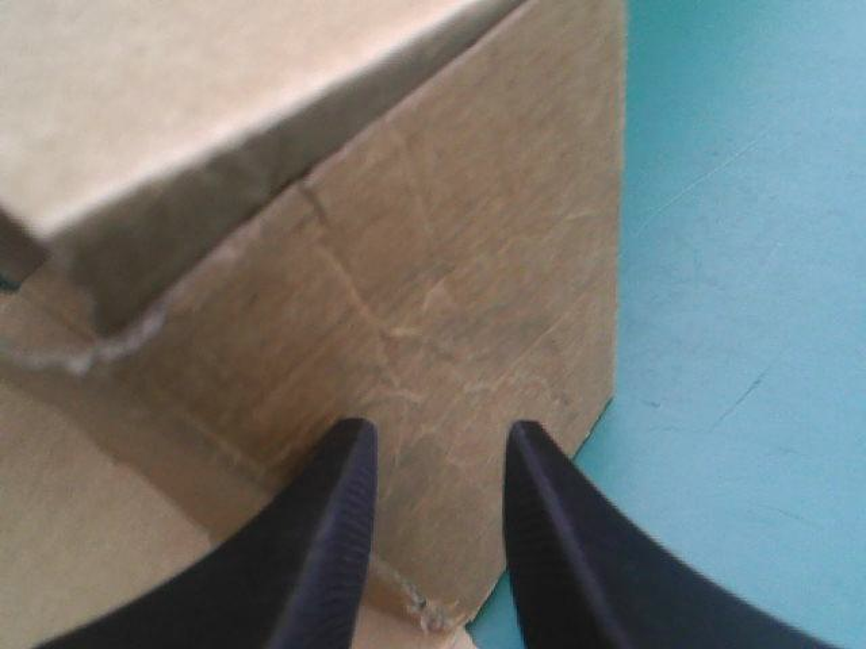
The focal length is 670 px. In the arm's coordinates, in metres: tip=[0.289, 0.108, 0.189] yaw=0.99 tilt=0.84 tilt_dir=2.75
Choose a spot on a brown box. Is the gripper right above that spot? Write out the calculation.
Brown box: pixel (422, 287)
Where the gripper would land: (489, 523)
Gap right in the image: about 0.000 m
Gap up in the image: about 0.029 m
Image right, in the arm's axes = (cos(yaw), sin(yaw)) = (cos(0.99), sin(0.99)) = (0.549, 0.836)
Image up, in the arm's axes = (-sin(yaw), cos(yaw)) = (-0.836, 0.549)
Move = gap right * image right + gap up * image up = 0.000 * (0.549, 0.836) + 0.029 * (-0.836, 0.549) = (-0.024, 0.016) m
New position = tip + move = (0.289, 0.108) + (-0.024, 0.016) = (0.265, 0.124) m
Length of the move = sqrt((-0.024)^2 + 0.016^2) = 0.029 m
Lined up (within 0.02 m)? 0.029 >= 0.02, so no
